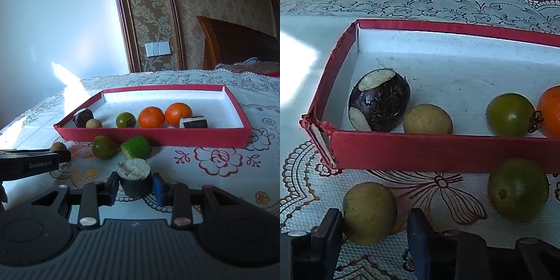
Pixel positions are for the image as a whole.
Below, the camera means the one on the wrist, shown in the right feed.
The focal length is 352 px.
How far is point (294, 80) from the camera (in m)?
0.30
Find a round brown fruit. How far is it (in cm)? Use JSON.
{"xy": [369, 213], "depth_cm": 14.8}
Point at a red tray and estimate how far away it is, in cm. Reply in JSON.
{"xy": [518, 150], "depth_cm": 18.6}
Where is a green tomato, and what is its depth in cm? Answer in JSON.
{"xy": [509, 114], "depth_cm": 21.5}
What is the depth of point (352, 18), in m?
0.45
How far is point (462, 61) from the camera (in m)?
0.34
